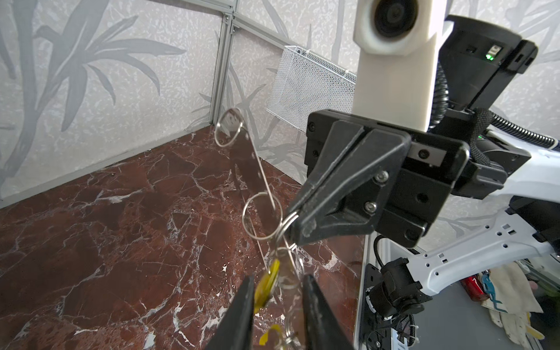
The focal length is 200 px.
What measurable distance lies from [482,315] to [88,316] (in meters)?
0.984

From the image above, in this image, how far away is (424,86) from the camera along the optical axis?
0.359ft

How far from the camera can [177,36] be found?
1.804 ft

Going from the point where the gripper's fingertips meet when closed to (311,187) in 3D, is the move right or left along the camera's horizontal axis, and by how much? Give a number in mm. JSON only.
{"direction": "right", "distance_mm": 18}

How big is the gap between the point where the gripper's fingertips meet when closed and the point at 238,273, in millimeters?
388

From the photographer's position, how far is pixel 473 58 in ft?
0.470

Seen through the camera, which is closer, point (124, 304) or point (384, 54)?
point (384, 54)

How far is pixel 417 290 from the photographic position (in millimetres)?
382

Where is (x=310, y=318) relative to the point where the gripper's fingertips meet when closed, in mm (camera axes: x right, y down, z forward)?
(12, -3, -25)

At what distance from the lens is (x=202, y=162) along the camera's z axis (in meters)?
0.643

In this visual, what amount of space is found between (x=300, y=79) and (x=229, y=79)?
30.5 centimetres

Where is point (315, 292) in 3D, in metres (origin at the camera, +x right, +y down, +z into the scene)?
(0.015, 0.044, 0.079)

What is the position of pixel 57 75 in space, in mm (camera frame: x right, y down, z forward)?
(-430, -180, 381)

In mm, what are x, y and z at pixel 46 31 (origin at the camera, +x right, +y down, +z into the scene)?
(-405, -233, 342)

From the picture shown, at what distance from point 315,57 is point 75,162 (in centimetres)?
68.1

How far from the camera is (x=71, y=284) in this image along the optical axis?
328 mm

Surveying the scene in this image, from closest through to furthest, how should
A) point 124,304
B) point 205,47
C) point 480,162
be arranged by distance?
point 480,162 → point 124,304 → point 205,47

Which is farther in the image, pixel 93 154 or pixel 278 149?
pixel 278 149

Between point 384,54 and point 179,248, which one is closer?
point 384,54

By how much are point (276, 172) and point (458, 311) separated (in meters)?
0.679

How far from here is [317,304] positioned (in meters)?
0.072

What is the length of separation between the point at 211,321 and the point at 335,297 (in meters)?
0.287

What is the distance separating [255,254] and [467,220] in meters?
0.663

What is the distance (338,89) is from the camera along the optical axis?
58.6cm

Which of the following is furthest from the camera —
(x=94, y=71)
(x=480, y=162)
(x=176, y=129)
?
(x=176, y=129)

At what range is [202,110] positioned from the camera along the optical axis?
0.788 metres

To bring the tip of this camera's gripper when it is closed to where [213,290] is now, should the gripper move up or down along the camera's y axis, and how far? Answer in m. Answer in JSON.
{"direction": "down", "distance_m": 0.169}
